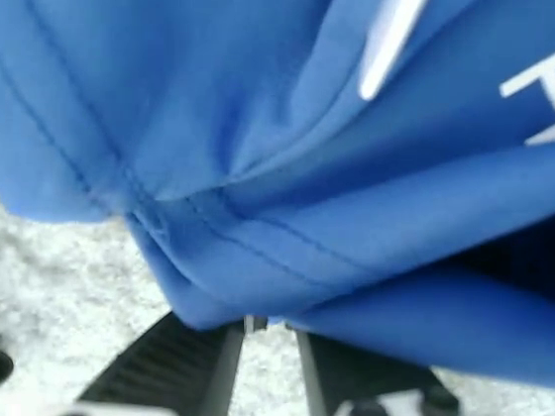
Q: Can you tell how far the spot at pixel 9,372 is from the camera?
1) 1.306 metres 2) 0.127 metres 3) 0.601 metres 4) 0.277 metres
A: 2
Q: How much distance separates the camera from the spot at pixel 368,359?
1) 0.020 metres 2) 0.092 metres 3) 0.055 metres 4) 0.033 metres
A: 2
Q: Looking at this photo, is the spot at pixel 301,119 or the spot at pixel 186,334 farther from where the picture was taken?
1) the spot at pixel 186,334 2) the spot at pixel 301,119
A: 1
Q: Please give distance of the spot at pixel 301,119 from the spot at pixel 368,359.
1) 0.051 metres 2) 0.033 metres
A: 1
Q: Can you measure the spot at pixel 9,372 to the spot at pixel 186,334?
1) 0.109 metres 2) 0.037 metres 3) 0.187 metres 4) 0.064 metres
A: 4
